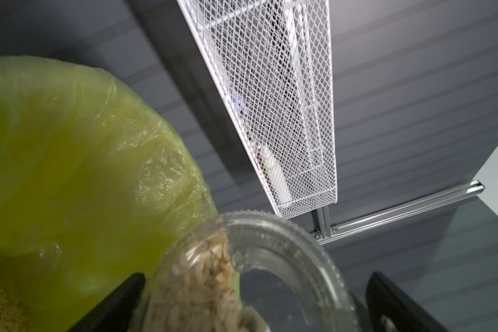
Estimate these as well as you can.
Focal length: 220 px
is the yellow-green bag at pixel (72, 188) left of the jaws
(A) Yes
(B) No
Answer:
(A) Yes
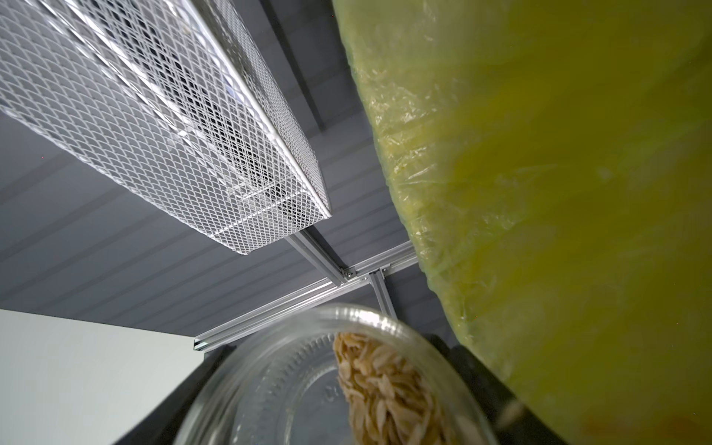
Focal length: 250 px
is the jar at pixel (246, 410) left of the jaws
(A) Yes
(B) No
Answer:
(A) Yes
